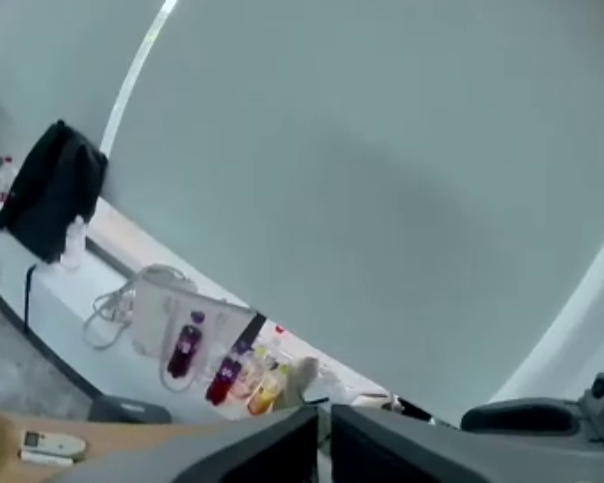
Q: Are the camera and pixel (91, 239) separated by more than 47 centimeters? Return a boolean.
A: true
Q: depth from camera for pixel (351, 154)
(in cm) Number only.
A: 79.3
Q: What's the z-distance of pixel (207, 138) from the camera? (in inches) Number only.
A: 34.6
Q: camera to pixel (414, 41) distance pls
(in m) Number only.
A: 0.706
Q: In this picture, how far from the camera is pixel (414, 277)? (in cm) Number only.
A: 80.3
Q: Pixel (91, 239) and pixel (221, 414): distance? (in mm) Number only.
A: 962
